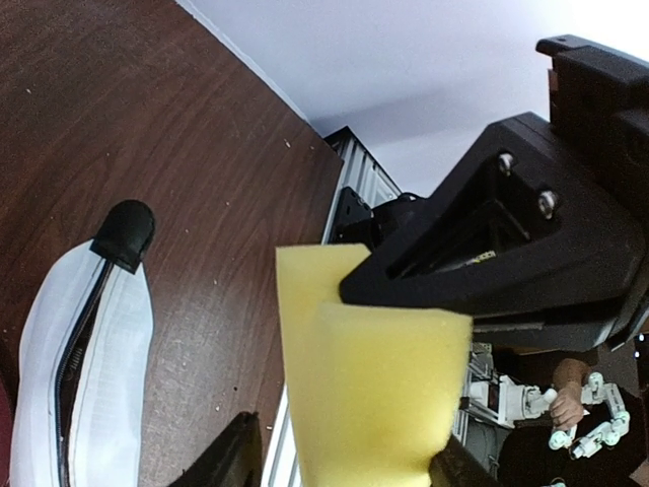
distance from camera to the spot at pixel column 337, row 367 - 6 cm.
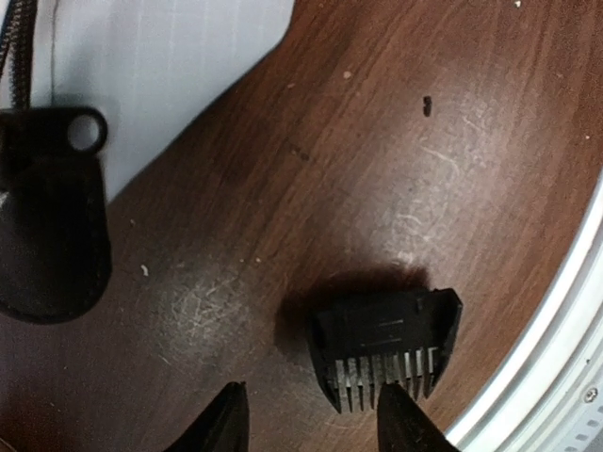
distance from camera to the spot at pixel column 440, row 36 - 10 cm.
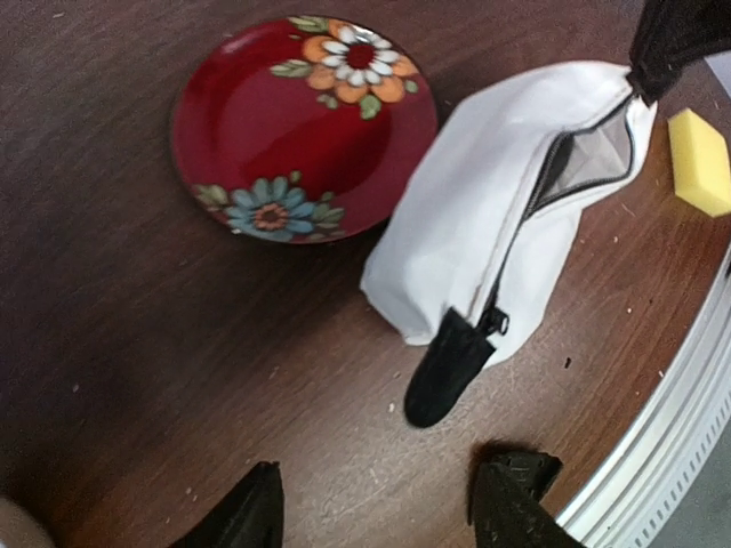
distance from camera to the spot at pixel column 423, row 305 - 12 cm.
